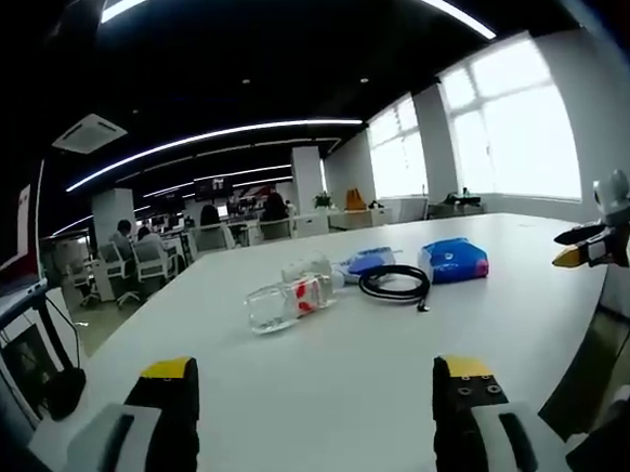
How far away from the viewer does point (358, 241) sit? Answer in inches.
36.0 in
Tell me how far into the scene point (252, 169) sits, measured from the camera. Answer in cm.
562.1 cm
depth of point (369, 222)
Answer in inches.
149.5 in
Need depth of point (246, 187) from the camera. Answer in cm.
561.2 cm
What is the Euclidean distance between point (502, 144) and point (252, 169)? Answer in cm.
535.3 cm
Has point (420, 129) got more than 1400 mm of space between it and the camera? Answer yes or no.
Yes
